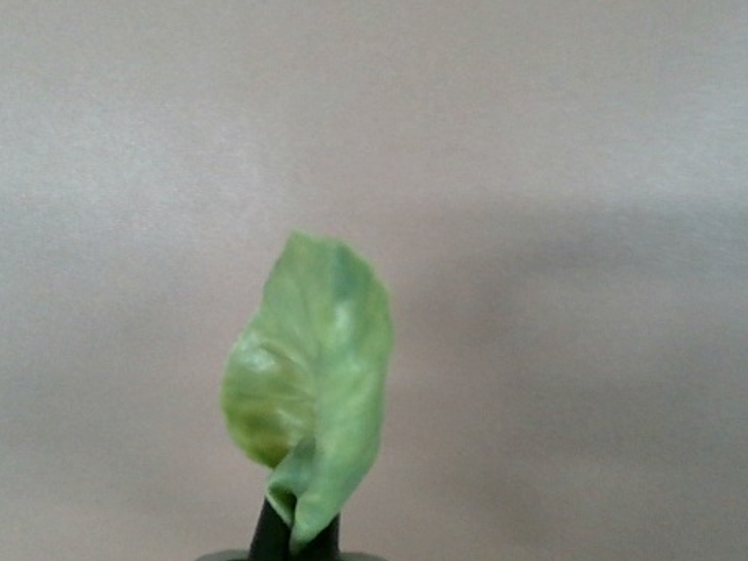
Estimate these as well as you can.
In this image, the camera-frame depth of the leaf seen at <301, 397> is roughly 15 cm.
